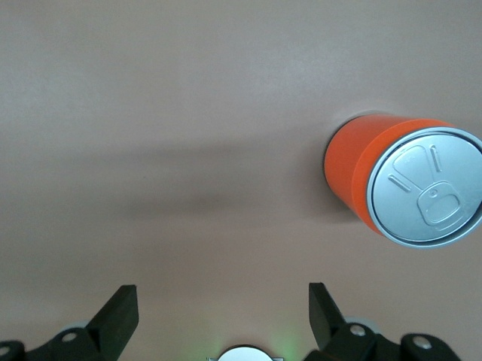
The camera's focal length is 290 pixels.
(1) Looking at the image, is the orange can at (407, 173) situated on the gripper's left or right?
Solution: right
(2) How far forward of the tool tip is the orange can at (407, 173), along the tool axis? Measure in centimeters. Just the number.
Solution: 21.2
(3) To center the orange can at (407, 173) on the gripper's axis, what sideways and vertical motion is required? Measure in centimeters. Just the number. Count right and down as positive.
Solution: [22.4, -4.6]
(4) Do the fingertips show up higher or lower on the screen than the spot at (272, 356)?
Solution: higher
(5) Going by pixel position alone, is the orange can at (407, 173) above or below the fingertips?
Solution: above
